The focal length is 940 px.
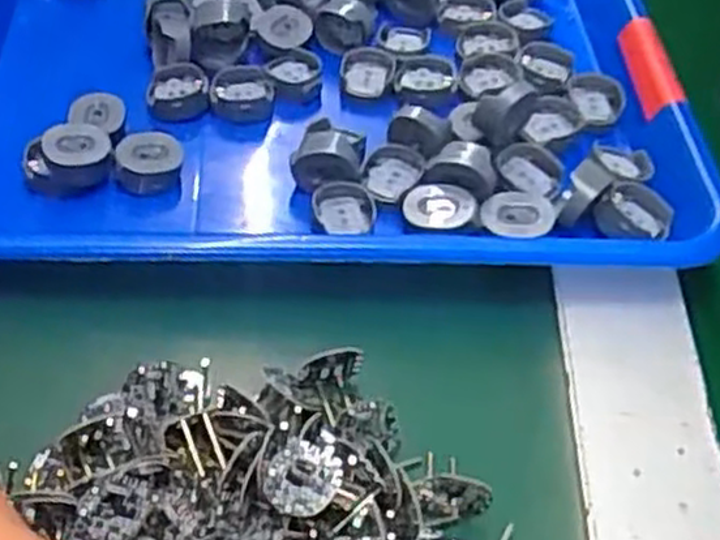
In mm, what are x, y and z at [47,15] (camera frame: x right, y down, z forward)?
(-182, -149, 529)

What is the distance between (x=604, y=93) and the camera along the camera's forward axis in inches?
17.96

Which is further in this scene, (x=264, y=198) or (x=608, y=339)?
(x=264, y=198)

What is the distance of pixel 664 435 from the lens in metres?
0.348

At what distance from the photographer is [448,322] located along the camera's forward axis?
0.378 m

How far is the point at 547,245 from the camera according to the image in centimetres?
36.5

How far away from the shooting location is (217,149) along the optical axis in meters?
0.421

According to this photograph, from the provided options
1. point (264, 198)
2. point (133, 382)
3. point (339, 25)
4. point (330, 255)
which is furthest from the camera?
point (339, 25)

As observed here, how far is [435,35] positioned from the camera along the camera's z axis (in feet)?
1.534

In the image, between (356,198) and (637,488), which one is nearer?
(637,488)

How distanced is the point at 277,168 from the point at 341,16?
8.8 cm

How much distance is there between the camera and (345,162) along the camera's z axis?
1.280 feet

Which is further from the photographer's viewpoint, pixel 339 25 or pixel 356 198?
pixel 339 25

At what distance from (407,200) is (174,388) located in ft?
0.409

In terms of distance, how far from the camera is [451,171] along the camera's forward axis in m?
0.392

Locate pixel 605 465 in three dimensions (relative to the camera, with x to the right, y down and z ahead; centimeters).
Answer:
(8.2, 6.6, 33.8)

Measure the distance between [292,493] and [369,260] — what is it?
11.8 cm

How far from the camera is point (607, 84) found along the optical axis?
1.490 ft

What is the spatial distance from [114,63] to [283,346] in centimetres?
25.3

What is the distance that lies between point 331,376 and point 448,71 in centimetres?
17.7

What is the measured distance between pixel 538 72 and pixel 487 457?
0.673ft

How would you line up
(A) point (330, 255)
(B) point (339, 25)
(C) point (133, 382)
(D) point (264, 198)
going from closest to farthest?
(C) point (133, 382) < (A) point (330, 255) < (D) point (264, 198) < (B) point (339, 25)

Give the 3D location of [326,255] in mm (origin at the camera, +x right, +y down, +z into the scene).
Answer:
(-14, -6, 373)
